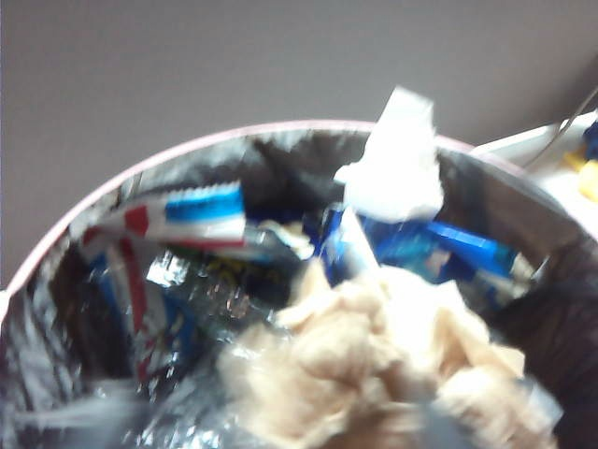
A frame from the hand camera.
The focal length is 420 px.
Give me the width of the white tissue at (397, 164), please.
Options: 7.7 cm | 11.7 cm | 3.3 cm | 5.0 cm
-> 5.0 cm
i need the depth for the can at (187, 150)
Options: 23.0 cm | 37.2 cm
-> 23.0 cm
